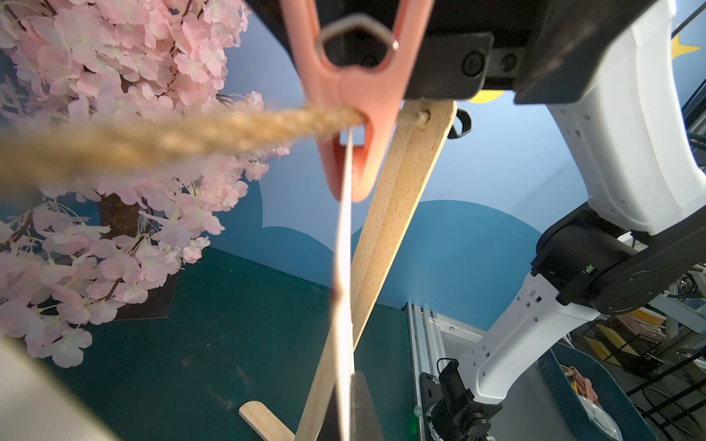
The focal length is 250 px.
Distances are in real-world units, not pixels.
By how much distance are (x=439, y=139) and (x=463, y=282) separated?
63.0cm

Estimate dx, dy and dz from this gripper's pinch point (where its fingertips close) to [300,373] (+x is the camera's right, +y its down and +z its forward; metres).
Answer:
(-0.091, 0.191, 0.364)

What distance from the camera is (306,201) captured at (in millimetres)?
586

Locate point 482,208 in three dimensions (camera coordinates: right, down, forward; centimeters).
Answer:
(31.1, -5.7, 57.3)

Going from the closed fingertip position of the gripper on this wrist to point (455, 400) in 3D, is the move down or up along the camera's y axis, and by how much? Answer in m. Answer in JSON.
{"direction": "down", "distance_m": 0.202}

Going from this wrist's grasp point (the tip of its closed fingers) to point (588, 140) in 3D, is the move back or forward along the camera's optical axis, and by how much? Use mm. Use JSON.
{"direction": "forward", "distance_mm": 109}

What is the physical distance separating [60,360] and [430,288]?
0.675m

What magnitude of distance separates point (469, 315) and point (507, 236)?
0.836ft

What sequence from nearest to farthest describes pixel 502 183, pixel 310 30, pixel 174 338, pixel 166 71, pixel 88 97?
pixel 310 30, pixel 88 97, pixel 166 71, pixel 174 338, pixel 502 183

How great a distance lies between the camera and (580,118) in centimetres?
19.6

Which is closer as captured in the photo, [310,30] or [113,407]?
[310,30]

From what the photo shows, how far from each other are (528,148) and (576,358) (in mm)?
576

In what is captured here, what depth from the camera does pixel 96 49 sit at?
0.232 m

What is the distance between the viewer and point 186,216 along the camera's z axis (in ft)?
0.716

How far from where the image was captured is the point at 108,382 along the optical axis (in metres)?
0.357

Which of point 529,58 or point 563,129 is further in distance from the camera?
point 563,129

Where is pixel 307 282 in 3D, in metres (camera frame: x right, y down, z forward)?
(-0.110, 0.118, 0.645)

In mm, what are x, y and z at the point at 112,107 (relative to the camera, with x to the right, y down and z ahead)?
(-250, -127, 261)

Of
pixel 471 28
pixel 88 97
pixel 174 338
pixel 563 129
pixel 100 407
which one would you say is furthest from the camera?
pixel 174 338

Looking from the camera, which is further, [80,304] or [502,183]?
[502,183]

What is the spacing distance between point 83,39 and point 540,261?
536 millimetres

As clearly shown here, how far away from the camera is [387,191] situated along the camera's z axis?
161 millimetres

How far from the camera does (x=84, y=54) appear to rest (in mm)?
229

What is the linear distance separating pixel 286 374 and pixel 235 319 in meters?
0.149

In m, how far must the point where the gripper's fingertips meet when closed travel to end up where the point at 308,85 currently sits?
0.096

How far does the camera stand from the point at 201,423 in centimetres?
35.6

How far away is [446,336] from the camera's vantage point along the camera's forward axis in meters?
0.667
